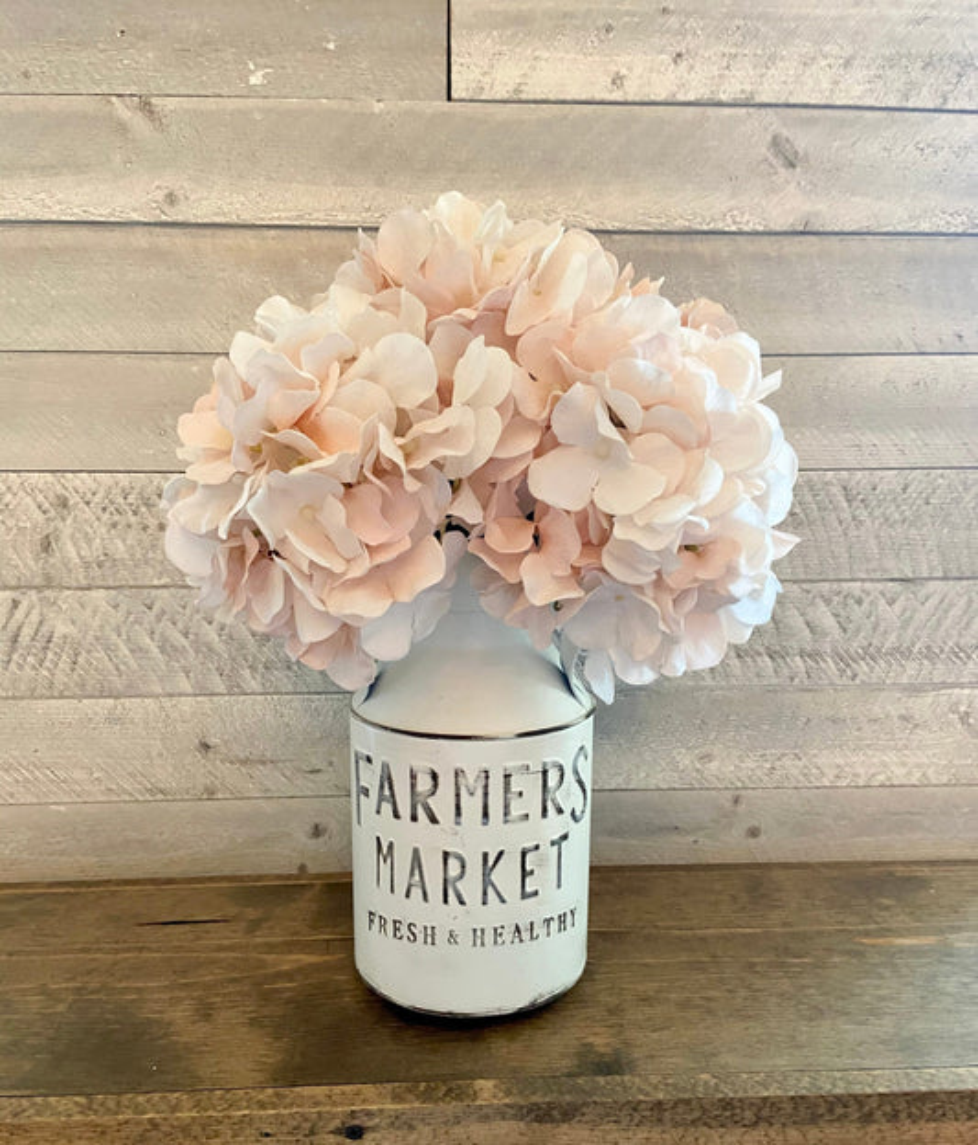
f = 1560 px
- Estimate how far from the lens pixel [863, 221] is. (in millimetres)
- 866 millimetres.
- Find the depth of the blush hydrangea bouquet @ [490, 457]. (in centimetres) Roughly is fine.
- 65 centimetres.
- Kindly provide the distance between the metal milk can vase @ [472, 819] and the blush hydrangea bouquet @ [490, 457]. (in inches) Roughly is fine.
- 7 inches.
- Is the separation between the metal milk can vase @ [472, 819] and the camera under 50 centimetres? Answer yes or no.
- No.
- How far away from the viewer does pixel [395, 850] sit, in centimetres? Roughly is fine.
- 72 centimetres.
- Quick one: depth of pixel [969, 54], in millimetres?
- 857 millimetres.
